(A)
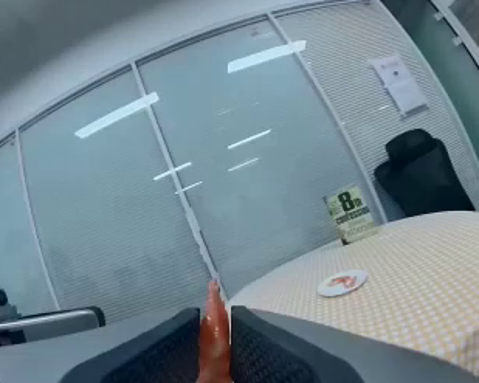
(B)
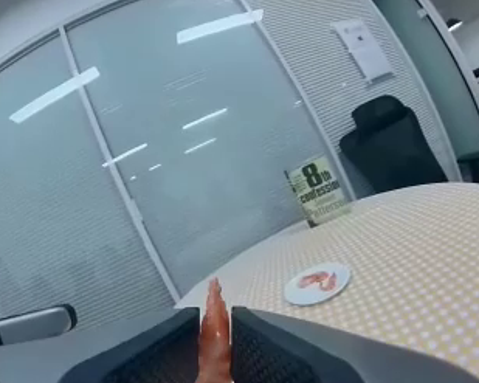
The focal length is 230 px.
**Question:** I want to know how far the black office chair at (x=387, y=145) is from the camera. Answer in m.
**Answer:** ~1.21 metres

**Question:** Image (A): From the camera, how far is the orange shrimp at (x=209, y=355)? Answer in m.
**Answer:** ~0.10 metres

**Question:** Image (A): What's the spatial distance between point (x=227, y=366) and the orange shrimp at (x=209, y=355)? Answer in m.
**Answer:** ~0.01 metres

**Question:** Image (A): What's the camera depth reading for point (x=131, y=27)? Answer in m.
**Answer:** ~1.54 metres

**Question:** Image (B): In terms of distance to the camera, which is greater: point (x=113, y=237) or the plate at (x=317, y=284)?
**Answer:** point (x=113, y=237)

